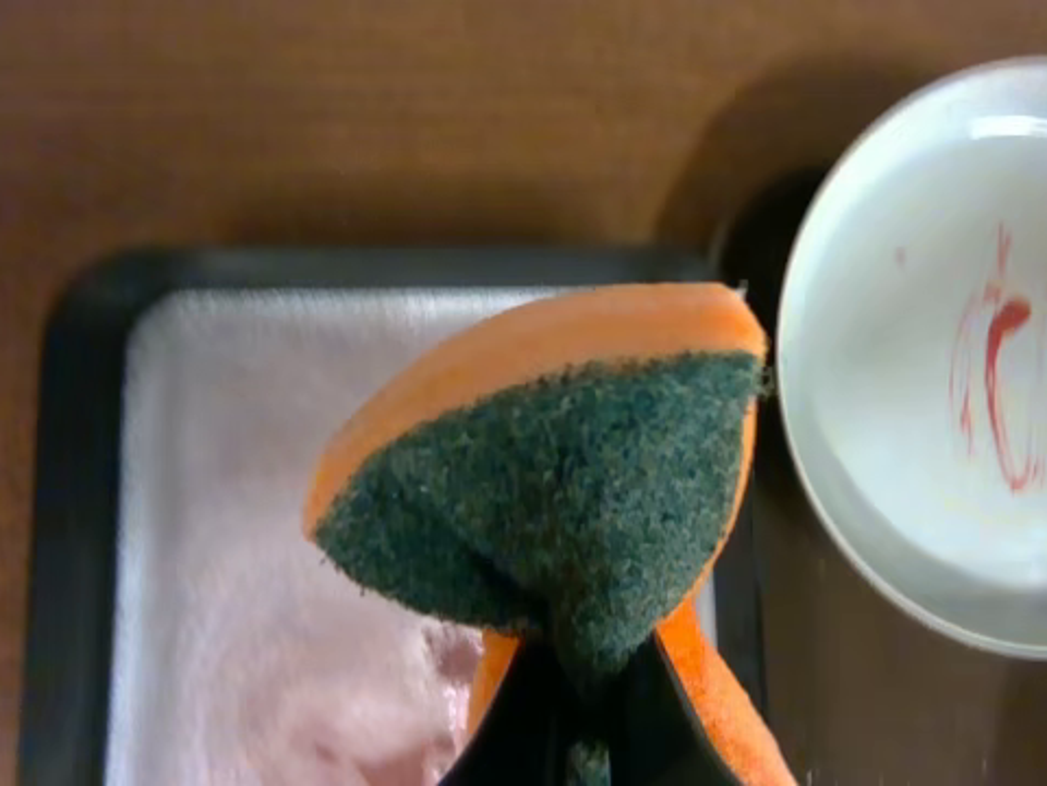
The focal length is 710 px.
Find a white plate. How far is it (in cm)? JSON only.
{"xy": [1039, 304], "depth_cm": 24.9}
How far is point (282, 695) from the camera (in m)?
0.205
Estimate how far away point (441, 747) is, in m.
0.208
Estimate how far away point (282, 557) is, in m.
0.210
